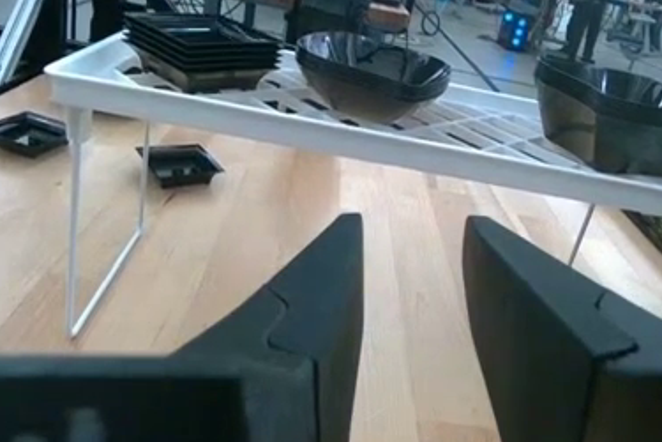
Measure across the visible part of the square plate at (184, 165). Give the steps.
Real size ≈ 5.8 cm
Edges: (149, 168), (215, 161)
Size in pixels = √((215 - 149)² + (168 - 161)²) = 66 px
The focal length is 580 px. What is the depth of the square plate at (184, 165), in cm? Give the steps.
Depth = focal length × real size / size in pixels = 580 × 5.8 / 66 = 51.0 cm
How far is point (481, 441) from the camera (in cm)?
30.8
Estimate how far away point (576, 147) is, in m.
0.305
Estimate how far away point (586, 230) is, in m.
0.580
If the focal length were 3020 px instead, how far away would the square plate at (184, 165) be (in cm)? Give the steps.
Depth = focal length × real size / size in pixels = 3020 × 5.8 / 66 = 265.4 cm
